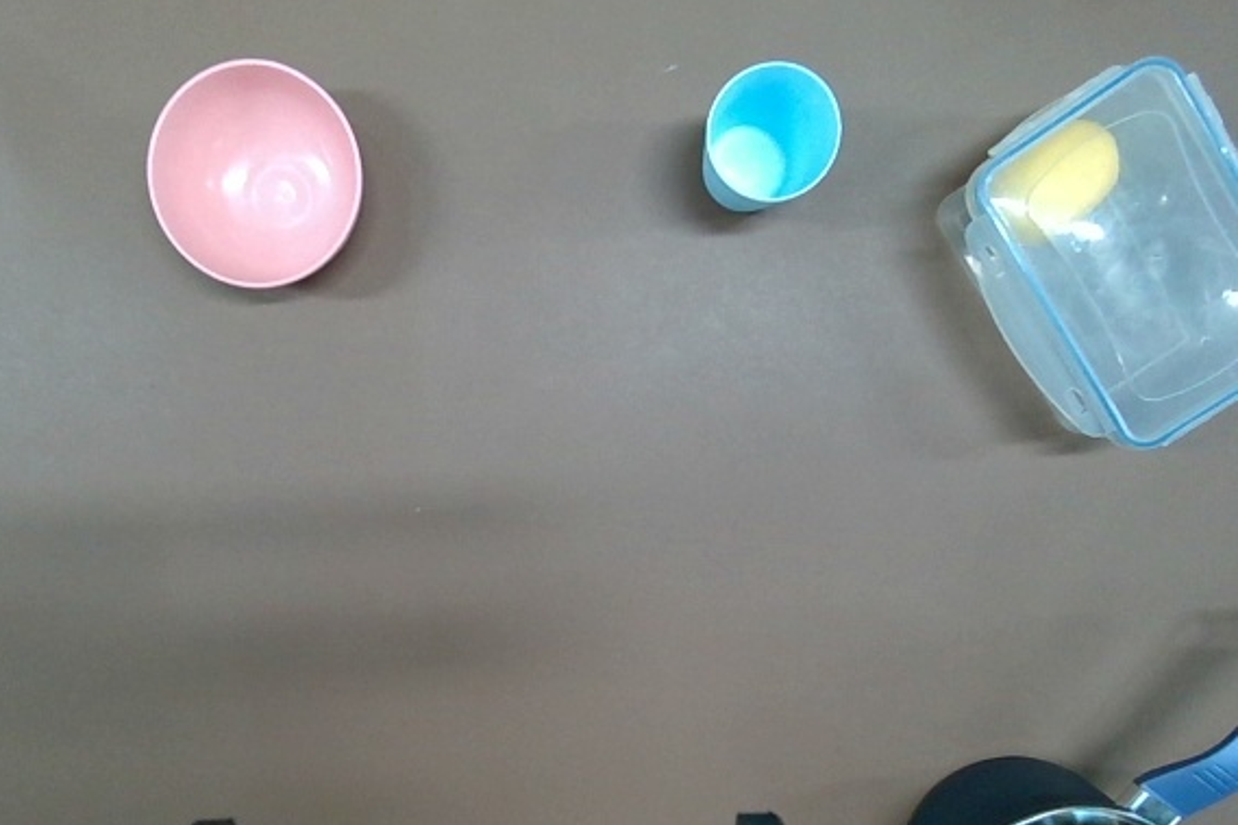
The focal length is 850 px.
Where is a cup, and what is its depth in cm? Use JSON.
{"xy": [775, 114], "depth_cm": 52.6}
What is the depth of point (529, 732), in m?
0.62
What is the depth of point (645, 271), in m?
0.57
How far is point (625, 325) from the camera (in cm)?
57.6
